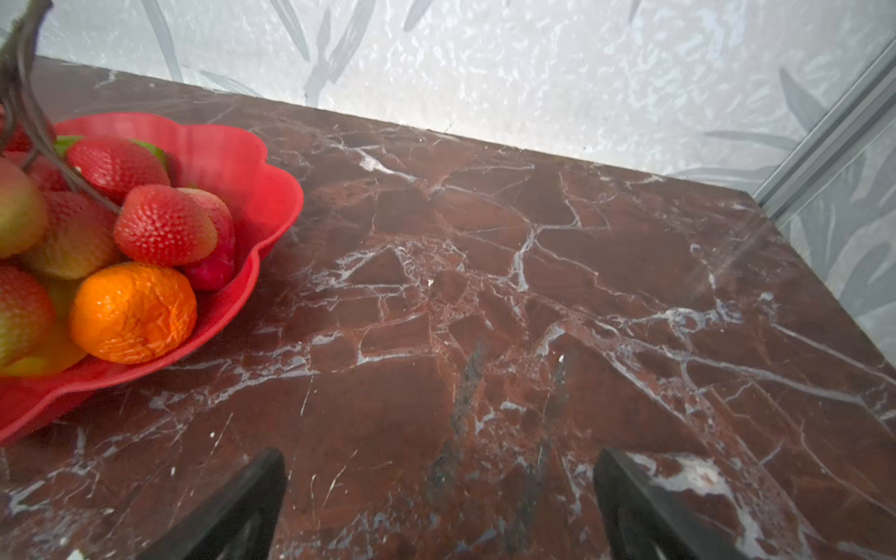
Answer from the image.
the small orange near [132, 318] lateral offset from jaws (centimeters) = left 14.2
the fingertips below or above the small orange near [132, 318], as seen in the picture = below
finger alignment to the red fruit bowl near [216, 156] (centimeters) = left 17.0, up 5.8
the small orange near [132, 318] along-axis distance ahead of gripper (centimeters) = 6.6
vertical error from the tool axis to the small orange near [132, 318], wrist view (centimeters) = up 0.6
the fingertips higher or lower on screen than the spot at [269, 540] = higher
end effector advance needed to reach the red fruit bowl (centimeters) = 20.4
